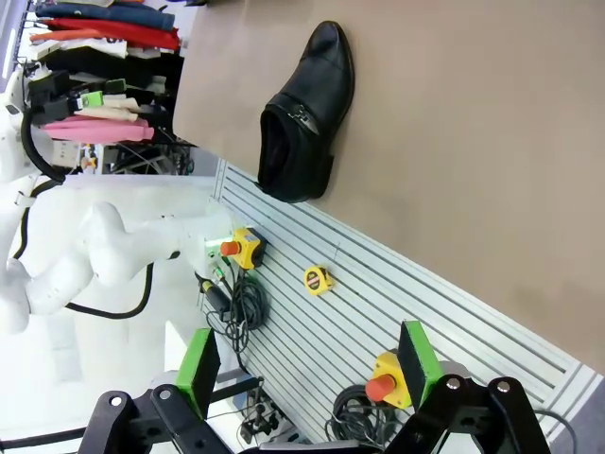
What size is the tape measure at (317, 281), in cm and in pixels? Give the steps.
Actual span ≈ 5.8 cm
Endpoints: (310, 267), (323, 291)
Span in pixels = √((323 - 310)² + (291 - 267)²) = 27 px
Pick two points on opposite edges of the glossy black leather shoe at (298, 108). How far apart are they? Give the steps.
Actual span ≈ 10.2 cm
Endpoints: (270, 100), (341, 121)
Span in pixels = √((341 - 270)² + (121 - 100)²) = 74 px
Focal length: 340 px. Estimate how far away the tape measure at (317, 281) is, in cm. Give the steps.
Distance = focal length × actual span / span in pixels = 340 × 5.8 / 27 = 73.0 cm
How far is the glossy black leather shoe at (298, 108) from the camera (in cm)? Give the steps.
Distance = focal length × actual span / span in pixels = 340 × 10.2 / 74 = 46.9 cm
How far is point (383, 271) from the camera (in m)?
0.604
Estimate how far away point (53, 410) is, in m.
1.869
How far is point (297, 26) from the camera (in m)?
0.524
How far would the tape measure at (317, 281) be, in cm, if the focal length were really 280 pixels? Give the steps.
Distance = focal length × actual span / span in pixels = 280 × 5.8 / 27 = 60.1 cm
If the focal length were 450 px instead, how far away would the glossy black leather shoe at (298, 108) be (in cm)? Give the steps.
Distance = focal length × actual span / span in pixels = 450 × 10.2 / 74 = 62.0 cm
